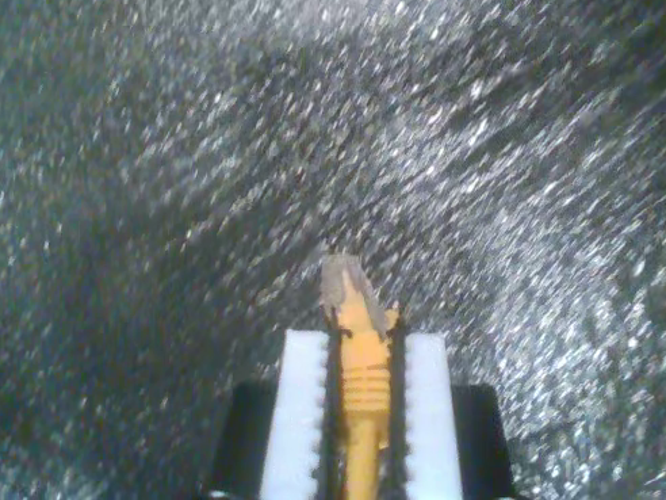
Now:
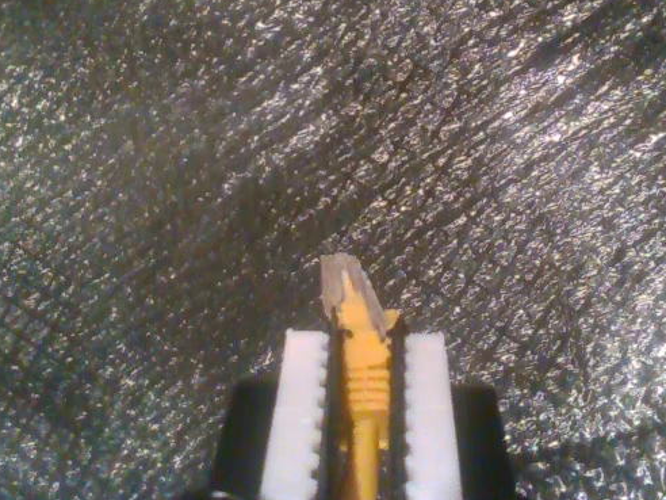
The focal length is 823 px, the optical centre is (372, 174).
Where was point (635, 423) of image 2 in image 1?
[544, 423]
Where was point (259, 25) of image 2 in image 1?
[216, 98]
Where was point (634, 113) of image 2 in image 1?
[531, 167]
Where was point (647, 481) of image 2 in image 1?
[556, 474]
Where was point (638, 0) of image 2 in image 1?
[530, 77]
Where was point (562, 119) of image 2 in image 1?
[474, 174]
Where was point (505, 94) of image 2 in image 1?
[427, 153]
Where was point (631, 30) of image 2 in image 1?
[526, 101]
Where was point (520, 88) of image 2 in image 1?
[439, 149]
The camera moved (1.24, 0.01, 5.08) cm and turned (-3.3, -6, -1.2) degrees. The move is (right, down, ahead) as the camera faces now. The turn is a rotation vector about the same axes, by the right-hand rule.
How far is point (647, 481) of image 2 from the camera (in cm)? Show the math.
Match in image 1: (556, 474)
Lens distortion: small
Without the rotation = (556, 474) rotated by (3.3, 6, 1.2) degrees = (638, 434)
Disparity in y = 434 - 481 = -47 px
Pixels from centre = 434 - 174 = 260 px
Depth = (focal length × move down - pixels from centre × move ahead) / disparity = (823 × 0.01 - 260 × 5.08) / (-47) = (8.23 - 1320.8) / (-47) = -1312.57 / (-47) = 27.9 cm
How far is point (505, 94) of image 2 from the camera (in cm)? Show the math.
Match in image 1: (427, 153)
Lens distortion: small
Without the rotation = (427, 153) rotated by (3.3, 6, 1.2) degrees = (516, 107)
Disparity in y = 107 - 94 = 13 px
Pixels from centre = 107 - 174 = -67 px
Depth = (focal length × move down - pixels from centre × move ahead) / disparity = (823 × 0.01 - (-67) × 5.08) / 13 = (8.23 - (-340.36)) / 13 = 348.59 / 13 = 26.8 cm
